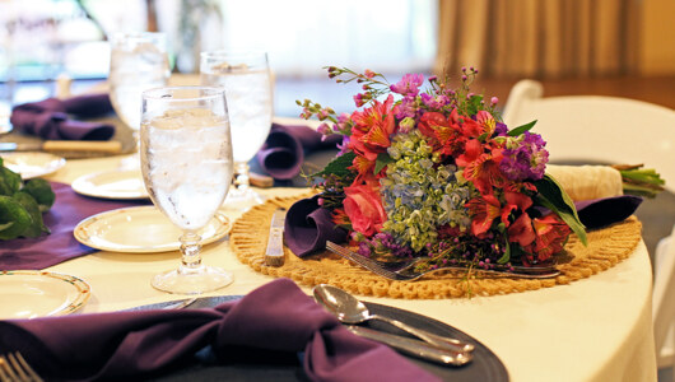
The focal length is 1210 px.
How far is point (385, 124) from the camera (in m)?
1.039
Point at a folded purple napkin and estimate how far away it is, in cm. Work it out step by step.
Pixel: (322, 228)
Opposite edges: (284, 228), (638, 205)
Size in the image = √((638 - 284)² + (228 - 205)²) = 355 px
Actual size ≈ 32.5 cm
Depth = focal length · actual size / size in the image = 1210 · 32.5 / 355 = 110.8 cm
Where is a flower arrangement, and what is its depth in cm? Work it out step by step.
Pixel: (438, 176)
Opposite edges: (301, 115), (583, 240)
Size in the image = √((583 - 301)² + (240 - 115)²) = 308 px
Actual size ≈ 26.1 cm
Depth = focal length · actual size / size in the image = 1210 · 26.1 / 308 = 102.5 cm
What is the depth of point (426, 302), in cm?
96.3
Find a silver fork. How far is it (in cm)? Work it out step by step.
Pixel: (413, 274)
Opposite edges: (326, 246), (558, 274)
Size in the image = √((558 - 326)² + (274 - 246)²) = 234 px
Actual size ≈ 19.5 cm
Depth = focal length · actual size / size in the image = 1210 · 19.5 / 234 = 100.8 cm
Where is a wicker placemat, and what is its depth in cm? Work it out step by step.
Pixel: (426, 287)
Opposite edges: (234, 252), (620, 260)
Size in the image = √((620 - 234)² + (260 - 252)²) = 386 px
Actual size ≈ 33.1 cm
Depth = focal length · actual size / size in the image = 1210 · 33.1 / 386 = 103.8 cm
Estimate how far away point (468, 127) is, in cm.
100.4
